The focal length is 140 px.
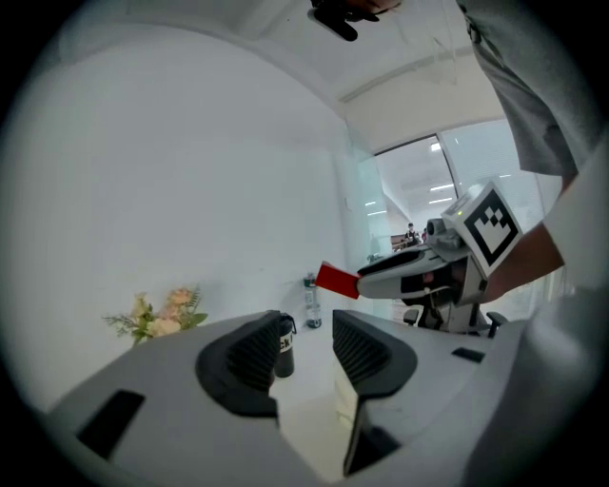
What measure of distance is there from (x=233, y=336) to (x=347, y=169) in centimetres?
133.7

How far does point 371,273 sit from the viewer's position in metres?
0.176

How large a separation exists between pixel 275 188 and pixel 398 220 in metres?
4.940

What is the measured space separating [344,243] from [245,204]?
0.691 meters

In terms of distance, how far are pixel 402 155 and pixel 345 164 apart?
105.38 inches

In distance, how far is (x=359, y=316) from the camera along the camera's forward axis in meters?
0.095

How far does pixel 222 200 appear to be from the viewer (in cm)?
43.8

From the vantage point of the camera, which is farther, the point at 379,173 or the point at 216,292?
the point at 379,173

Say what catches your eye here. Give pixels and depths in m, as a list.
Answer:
- red block (335, 280): 0.175 m

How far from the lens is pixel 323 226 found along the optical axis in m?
0.808

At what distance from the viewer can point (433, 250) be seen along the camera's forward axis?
0.466 feet

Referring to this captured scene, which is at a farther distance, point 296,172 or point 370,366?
point 296,172

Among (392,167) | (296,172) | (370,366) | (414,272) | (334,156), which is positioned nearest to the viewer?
(370,366)

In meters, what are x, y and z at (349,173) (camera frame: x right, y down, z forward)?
(0.390, -0.602, 1.156)

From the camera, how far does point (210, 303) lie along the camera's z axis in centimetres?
38.0

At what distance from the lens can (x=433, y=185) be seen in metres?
3.108

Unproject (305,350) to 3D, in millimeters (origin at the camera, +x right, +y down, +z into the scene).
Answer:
(2, 407, 459)

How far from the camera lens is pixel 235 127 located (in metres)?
0.472
